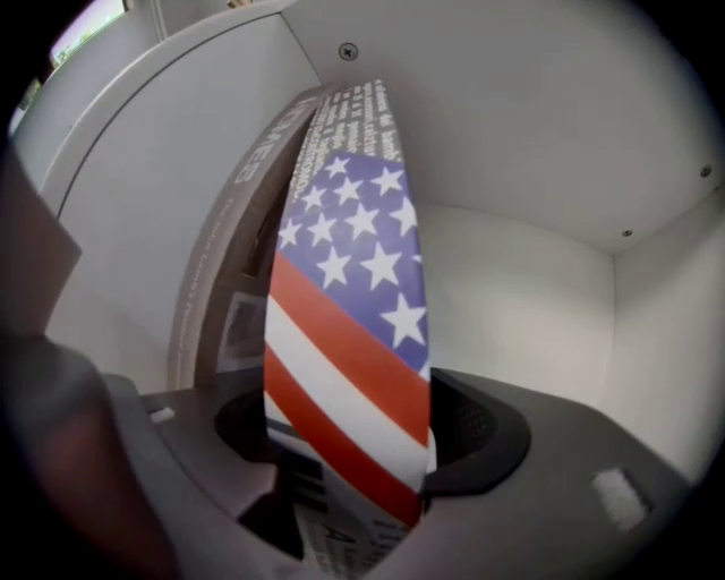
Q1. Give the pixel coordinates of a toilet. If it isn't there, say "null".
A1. null

Q2. Tell me: the flag-covered book at [351, 295] or the spot at pixel [454, 323], which is nearer the camera? If it isn't there, say "null".
A2. The closer one is the flag-covered book at [351, 295].

Q3. Find the brown book. Give the pixel, then the depth in centimetres. If it isn't there, say "null".
A3. [244, 227], 6 centimetres

